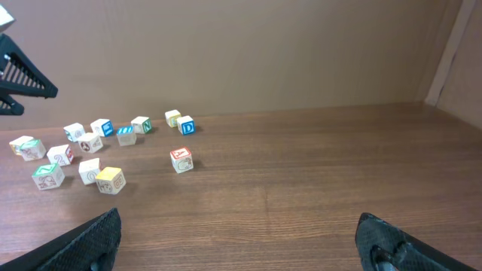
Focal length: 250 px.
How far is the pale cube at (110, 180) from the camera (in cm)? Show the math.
Physical size ~ 4.1 cm
Opposite edges: (110, 167), (110, 193)
Size in the image = 193 - 167 = 26 px
Depth = focal length * physical size / size in the image = 250 * 4.1 / 26 = 39.4 cm
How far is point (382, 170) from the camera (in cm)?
40.5
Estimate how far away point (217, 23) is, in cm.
53.3
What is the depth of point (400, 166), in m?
0.414
